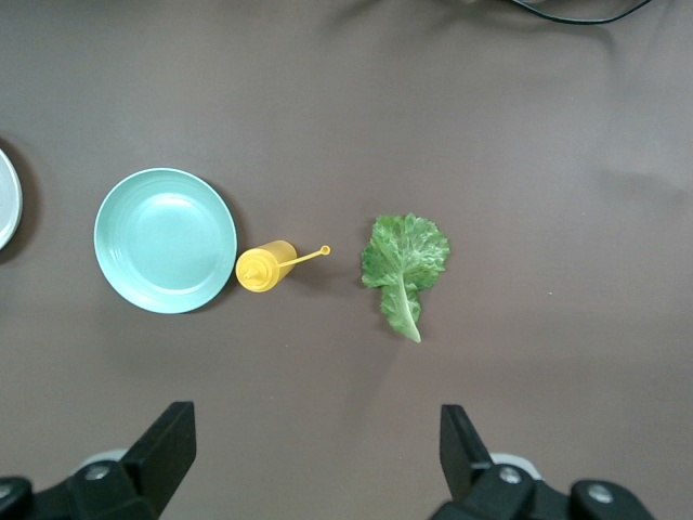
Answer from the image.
In reality, the mint green plate at pixel x=165, y=239 is 20 cm wide.
From the viewpoint of this photo, the yellow squeeze bottle at pixel x=265, y=268 is 44 cm away.
The ruffled green lettuce leaf at pixel x=404, y=261 sits 57 cm from the camera.
